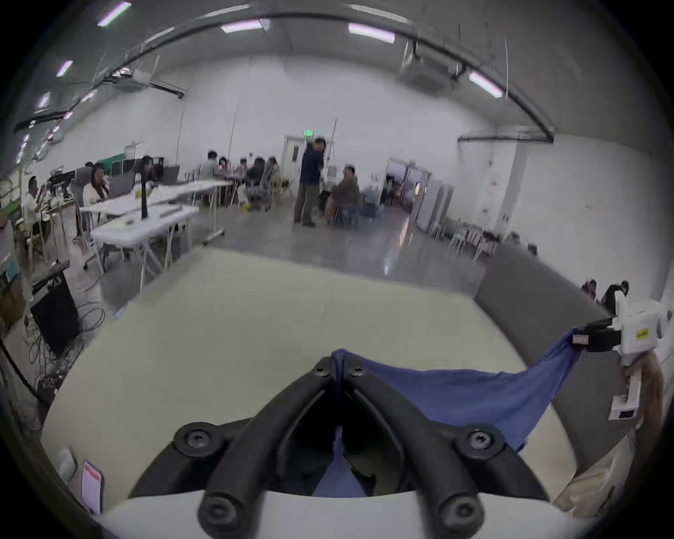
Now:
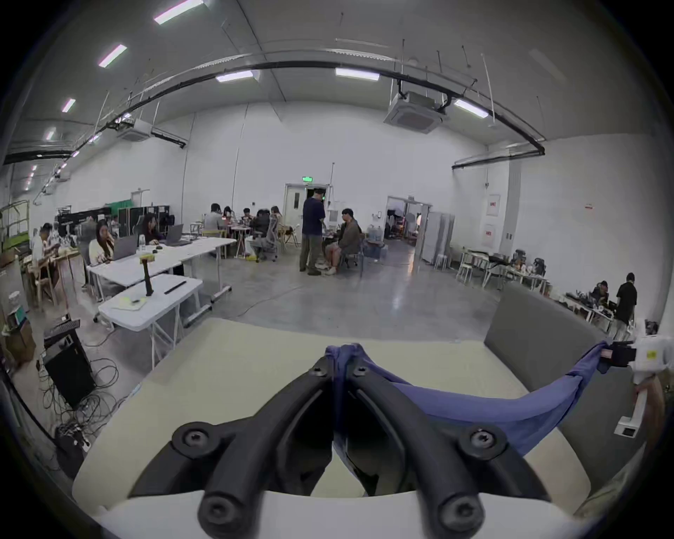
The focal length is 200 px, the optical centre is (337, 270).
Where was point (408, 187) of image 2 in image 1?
[411, 152]
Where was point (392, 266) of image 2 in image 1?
[387, 228]
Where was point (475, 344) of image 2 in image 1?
[465, 299]
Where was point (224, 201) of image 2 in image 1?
[220, 150]
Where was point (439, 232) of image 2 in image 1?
[437, 201]
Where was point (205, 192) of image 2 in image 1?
[201, 142]
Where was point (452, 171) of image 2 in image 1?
[457, 143]
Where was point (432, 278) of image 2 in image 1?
[425, 244]
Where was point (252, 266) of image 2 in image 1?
[246, 214]
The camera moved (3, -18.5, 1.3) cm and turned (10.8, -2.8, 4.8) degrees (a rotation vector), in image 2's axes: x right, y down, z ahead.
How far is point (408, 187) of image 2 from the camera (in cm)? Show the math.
Match in image 1: (411, 152)
Lens distortion: too large to triangulate
Depth by eye ≈ 636.1 cm
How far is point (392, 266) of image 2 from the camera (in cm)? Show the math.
Match in image 1: (387, 228)
Lens distortion: small
Without the rotation = (387, 228) rotated by (-10.8, 2.8, -4.8) degrees = (394, 262)
Parallax in y = 262 − 266 = -4 px, too small to triangulate
Depth by eye ≈ 540.5 cm
